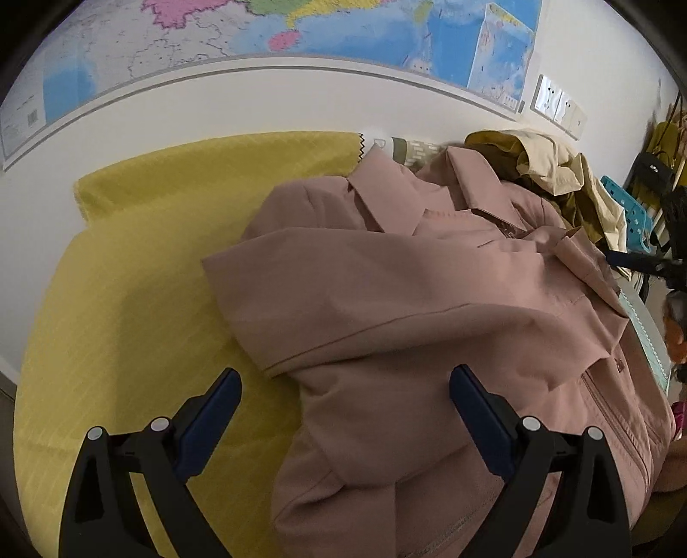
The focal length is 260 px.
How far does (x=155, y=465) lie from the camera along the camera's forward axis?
0.044 metres

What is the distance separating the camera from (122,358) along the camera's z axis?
12.1cm

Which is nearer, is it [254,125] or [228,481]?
[228,481]

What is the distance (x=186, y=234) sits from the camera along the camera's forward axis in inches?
8.04

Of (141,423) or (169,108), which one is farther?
(169,108)

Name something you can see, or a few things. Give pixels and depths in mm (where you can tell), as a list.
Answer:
- turquoise crate (631,210)
- wall map (300,30)
- dusty-pink jacket (408,309): 123 mm
- yellow cloth (142,266): 172 mm

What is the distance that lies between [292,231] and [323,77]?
0.252m

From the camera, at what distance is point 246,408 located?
12.3 centimetres

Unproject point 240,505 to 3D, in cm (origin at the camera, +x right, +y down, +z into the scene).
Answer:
(-5.0, 10.3, 8.8)

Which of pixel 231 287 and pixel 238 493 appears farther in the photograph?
pixel 231 287

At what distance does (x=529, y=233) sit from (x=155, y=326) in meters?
0.371

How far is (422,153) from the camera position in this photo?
346 millimetres

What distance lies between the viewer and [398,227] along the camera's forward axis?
21.1cm

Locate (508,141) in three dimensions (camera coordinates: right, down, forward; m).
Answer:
(0.212, -0.194, 0.248)

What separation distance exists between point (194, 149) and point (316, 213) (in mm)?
211

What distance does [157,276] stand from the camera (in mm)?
168

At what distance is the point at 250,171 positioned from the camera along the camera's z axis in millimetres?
289

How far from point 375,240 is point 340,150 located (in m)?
0.231
